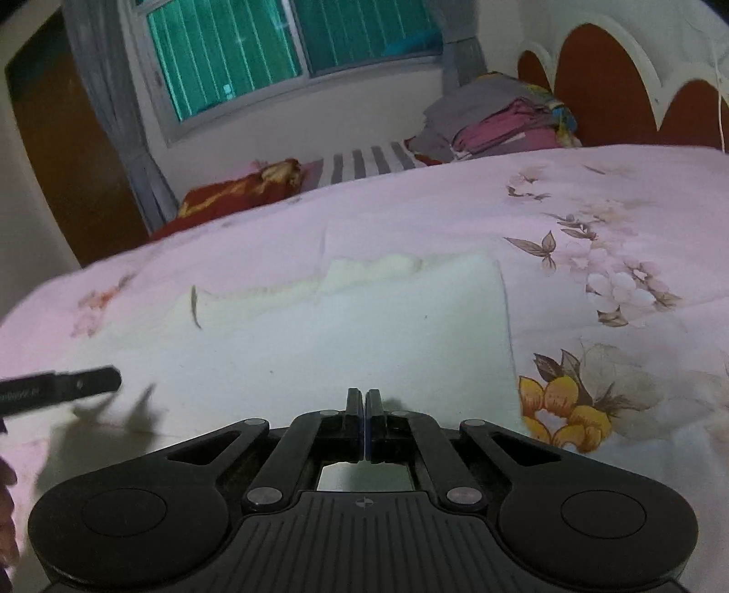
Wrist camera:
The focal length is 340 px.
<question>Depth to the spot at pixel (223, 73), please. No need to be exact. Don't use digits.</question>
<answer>one thousand three hundred sixty-two millimetres</answer>
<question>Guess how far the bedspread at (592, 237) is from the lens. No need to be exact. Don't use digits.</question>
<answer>two hundred forty millimetres</answer>
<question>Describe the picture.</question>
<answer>A black gripper points at a white cloth laid on a bed with a floral sheet, with folded fabrics, a window and curtains behind it.</answer>
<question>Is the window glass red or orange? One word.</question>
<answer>Green</answer>
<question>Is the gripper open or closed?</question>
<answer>The gripper is closed.</answer>
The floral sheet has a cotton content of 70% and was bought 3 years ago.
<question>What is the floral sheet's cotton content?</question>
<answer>70% cotton</answer>
